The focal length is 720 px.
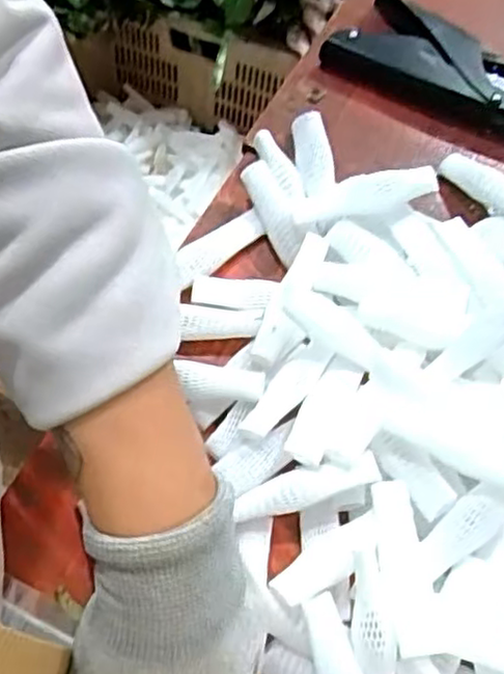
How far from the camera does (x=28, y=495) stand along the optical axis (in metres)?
0.409

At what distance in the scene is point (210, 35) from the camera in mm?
1177

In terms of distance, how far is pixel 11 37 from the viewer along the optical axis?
0.796 feet

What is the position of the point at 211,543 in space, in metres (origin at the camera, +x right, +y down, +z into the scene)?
(-0.015, 0.074, 0.254)

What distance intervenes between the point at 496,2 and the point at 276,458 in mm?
455

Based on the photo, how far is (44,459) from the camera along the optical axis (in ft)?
1.368

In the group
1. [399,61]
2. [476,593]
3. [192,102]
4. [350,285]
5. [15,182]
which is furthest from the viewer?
[192,102]

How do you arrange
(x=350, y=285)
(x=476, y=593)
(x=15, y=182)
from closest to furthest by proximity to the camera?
(x=15, y=182), (x=476, y=593), (x=350, y=285)

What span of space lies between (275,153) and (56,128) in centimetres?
27.5

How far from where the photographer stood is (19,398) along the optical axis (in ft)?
0.840

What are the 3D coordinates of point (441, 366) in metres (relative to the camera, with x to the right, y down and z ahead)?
(0.106, 0.017, 0.413)

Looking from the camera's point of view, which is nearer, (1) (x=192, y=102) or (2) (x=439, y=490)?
(2) (x=439, y=490)

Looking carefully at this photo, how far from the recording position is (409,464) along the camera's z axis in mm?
400

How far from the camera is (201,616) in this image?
257 mm

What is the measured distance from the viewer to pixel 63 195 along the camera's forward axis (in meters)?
0.244

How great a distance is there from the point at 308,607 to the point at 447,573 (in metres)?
0.079

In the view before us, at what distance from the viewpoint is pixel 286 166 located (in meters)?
0.504

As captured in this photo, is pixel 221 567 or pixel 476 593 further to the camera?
pixel 476 593

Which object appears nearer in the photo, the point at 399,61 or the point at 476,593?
the point at 476,593

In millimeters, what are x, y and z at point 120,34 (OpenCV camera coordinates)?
(-226, -514, 1277)

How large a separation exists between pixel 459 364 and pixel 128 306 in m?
0.224

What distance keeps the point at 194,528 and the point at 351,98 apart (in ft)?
1.276

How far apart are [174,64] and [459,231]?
95.3cm
